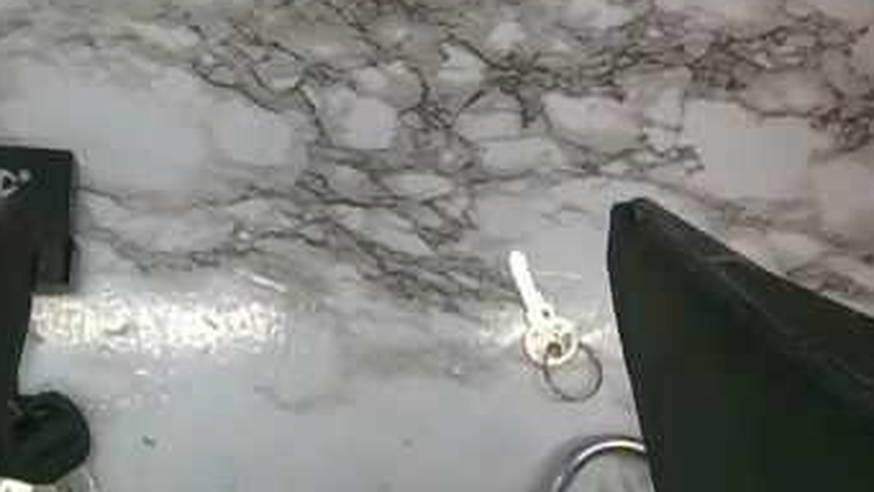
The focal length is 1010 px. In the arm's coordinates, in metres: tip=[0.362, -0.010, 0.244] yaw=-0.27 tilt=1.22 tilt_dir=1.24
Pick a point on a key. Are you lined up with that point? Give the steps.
Key: at (552, 336)
Going straight down, the gripper lands at: (250, 363)
Error right in the picture: about 0.112 m
Error up in the picture: about 0.010 m
Picture right, in the arm's axes = (cos(yaw), sin(yaw)) = (cos(-0.27), sin(-0.27)) = (0.964, -0.267)
Picture up, in the arm's axes = (-sin(yaw), cos(yaw)) = (0.267, 0.964)
Move = error right * picture right + error up * picture up = 0.112 * (0.964, -0.267) + 0.010 * (0.267, 0.964) = (0.111, -0.020) m
Goal = tip + move = (0.362, -0.010) + (0.111, -0.020) = (0.473, -0.030) m
Distance to move = sqrt(0.111^2 + (-0.020)^2) = 0.113 m
Lined up (within 0.02 m)? 0.113 >= 0.02, so no
